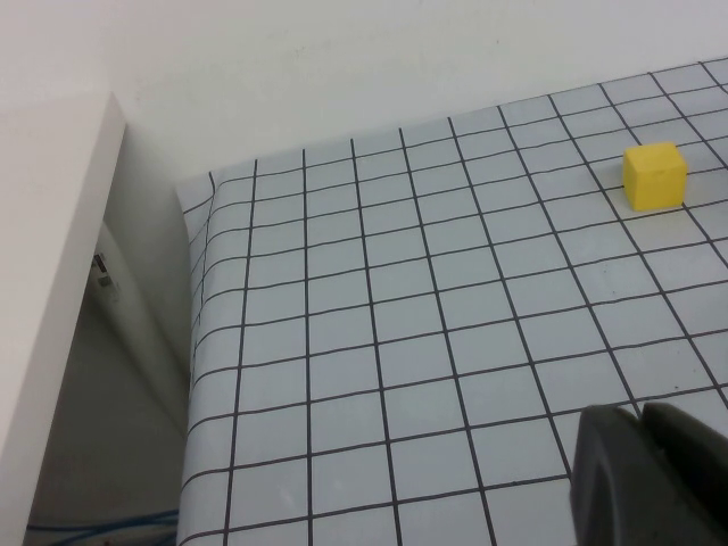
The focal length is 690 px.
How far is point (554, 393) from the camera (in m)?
0.43
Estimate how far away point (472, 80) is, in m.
0.68
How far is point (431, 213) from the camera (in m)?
0.59
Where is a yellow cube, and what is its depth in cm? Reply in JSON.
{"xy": [654, 175], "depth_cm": 52.3}
